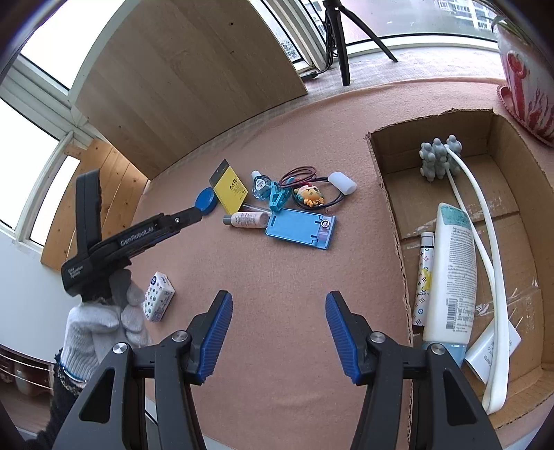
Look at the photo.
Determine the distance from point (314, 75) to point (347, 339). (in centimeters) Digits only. 47.4
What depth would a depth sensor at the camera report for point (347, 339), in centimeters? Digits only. 7.5
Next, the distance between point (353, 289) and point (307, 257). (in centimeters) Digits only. 6.1
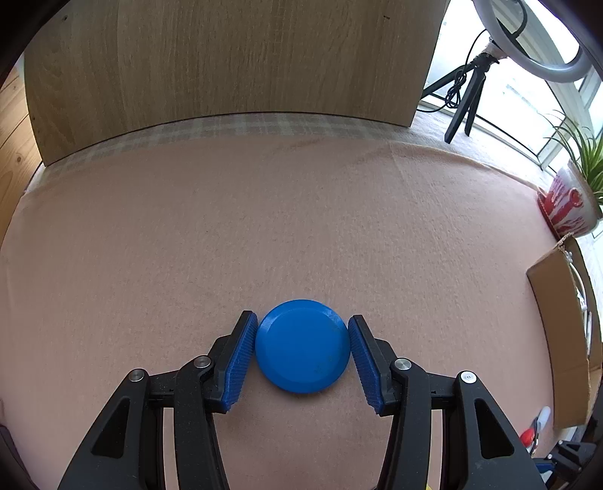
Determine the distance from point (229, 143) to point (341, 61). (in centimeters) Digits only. 16.2
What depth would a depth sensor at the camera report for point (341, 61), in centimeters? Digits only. 19.1
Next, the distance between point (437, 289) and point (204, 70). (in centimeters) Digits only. 30.4
